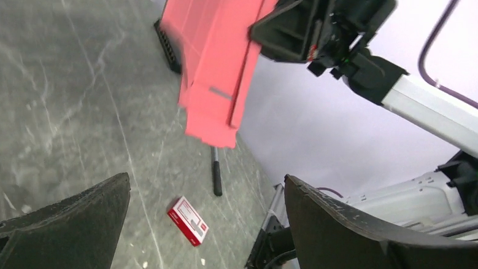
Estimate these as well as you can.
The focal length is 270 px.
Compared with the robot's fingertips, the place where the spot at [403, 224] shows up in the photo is lower.
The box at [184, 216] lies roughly 261 millimetres from the fingertips.
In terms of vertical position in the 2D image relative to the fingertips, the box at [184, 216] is further down.
